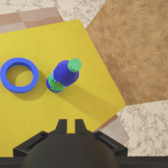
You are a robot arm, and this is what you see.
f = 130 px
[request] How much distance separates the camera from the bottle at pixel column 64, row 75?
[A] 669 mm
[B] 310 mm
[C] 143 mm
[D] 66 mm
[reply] [B]
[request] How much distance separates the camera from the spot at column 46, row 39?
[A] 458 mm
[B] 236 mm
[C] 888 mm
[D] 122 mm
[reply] [A]
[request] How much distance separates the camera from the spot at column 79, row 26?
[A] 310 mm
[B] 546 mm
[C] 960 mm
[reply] [B]
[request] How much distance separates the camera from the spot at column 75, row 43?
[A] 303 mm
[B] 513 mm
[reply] [B]
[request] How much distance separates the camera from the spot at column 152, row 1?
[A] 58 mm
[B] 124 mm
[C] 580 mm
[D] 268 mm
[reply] [C]
